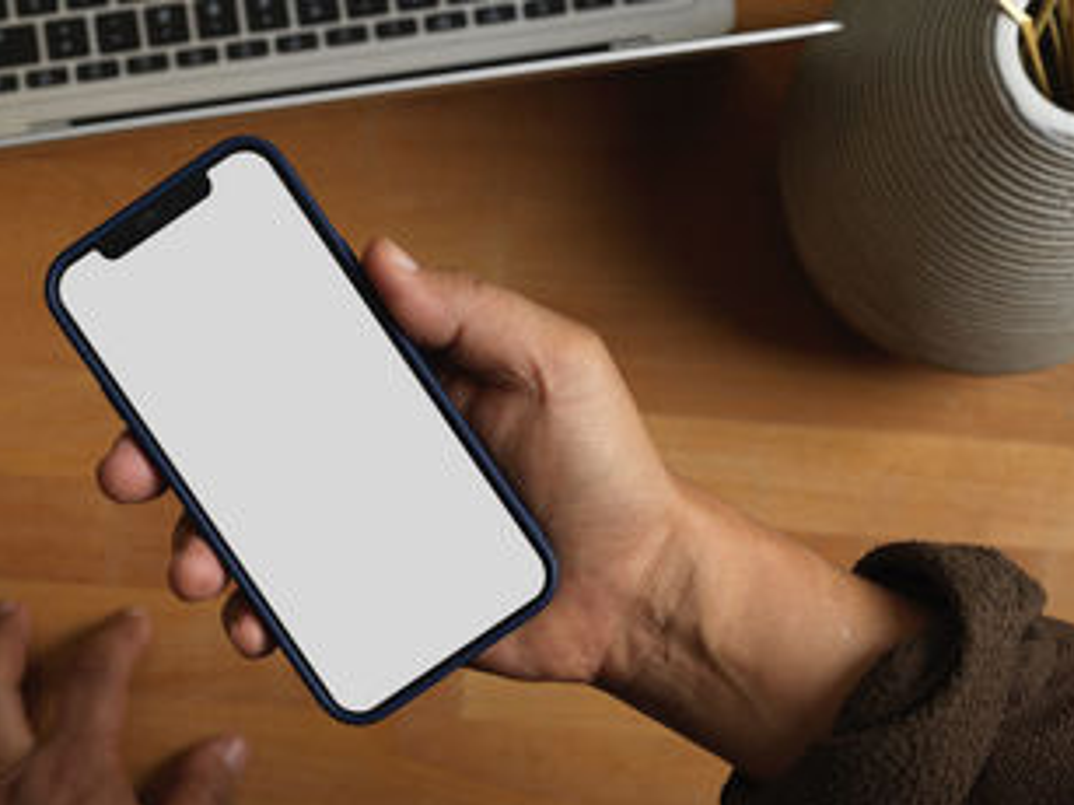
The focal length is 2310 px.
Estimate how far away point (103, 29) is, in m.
0.66
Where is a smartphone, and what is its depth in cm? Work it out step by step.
Position in the image: (299, 432)
Opposite edges: (145, 194), (460, 663)
Size in the image = √((460 - 145)² + (663 - 194)²) = 565 px
Physical size ≈ 14.8 cm
Depth = focal length × physical size / size in the image = 2310 × 14.8 / 565 = 60.5 cm
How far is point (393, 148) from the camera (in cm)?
69.6
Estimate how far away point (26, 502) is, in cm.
70.3
